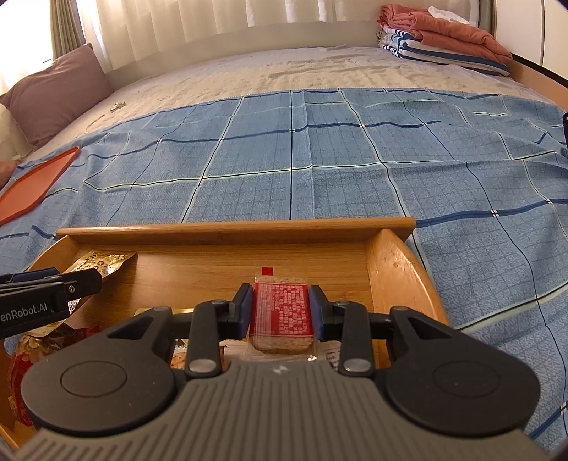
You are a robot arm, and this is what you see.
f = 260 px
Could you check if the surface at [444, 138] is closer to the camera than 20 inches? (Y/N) Y
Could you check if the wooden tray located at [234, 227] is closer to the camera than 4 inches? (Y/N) N
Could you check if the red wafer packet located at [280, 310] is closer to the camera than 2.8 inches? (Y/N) N
